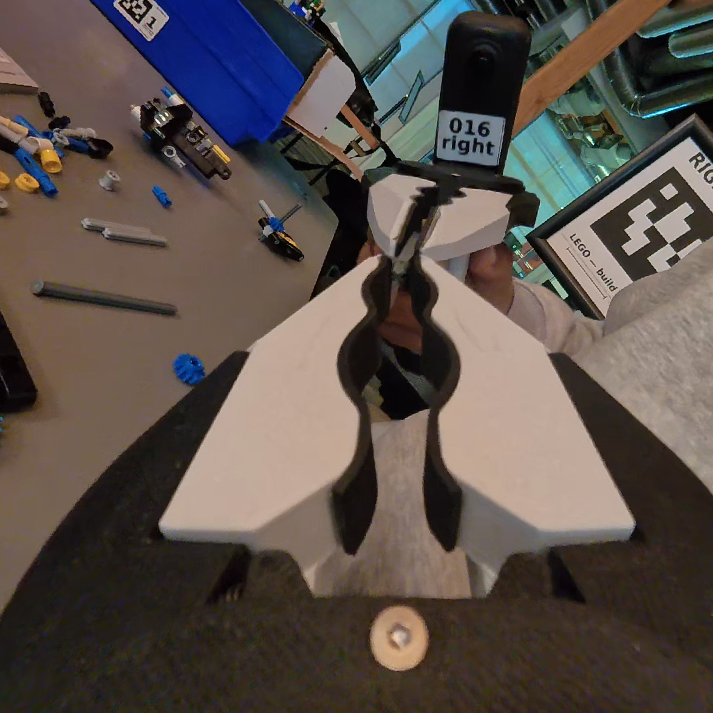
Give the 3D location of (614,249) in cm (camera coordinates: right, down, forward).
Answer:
(41.6, -17.4, 72.7)

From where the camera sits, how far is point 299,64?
489mm

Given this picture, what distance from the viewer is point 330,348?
0.319ft

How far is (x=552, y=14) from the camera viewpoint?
4.30m

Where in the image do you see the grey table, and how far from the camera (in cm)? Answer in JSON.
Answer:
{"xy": [109, 384], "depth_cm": 18.7}

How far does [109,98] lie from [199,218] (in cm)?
10.8

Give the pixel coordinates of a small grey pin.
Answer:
[404, 258]

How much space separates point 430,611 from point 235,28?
0.51 m

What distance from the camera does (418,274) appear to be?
0.12 metres

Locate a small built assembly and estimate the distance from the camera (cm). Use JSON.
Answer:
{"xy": [184, 132], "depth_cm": 35.4}

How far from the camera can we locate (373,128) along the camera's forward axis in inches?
70.41

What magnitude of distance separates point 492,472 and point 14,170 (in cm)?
24.2

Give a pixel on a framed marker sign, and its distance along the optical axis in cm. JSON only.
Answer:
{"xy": [645, 226], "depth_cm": 70.6}

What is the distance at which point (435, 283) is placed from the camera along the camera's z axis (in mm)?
115

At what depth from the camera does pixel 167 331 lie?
232 millimetres

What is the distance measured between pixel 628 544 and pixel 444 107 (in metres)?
0.27

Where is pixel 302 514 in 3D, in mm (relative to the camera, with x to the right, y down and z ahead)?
(-7, 21, 70)

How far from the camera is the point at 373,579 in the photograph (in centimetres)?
20.0
